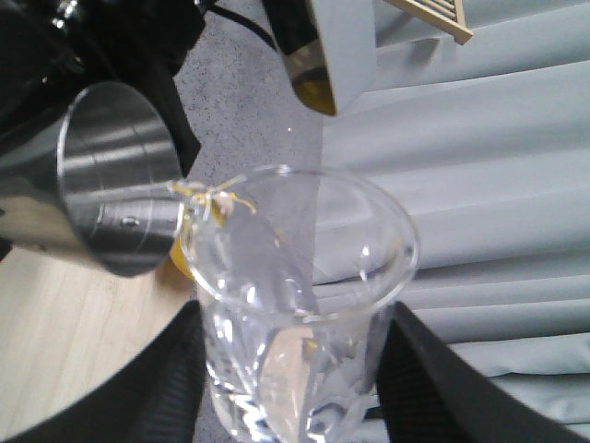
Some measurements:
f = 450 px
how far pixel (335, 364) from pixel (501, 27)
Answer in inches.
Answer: My estimate is 32.8 in.
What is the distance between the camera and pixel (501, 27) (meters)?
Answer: I'd say 0.777 m.
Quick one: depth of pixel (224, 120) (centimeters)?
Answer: It's roughly 50.2 cm from the lens.
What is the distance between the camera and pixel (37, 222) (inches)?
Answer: About 4.9 in.
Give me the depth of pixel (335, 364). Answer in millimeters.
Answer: Roughly 98 mm.
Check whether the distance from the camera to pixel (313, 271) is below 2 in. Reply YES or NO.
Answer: NO
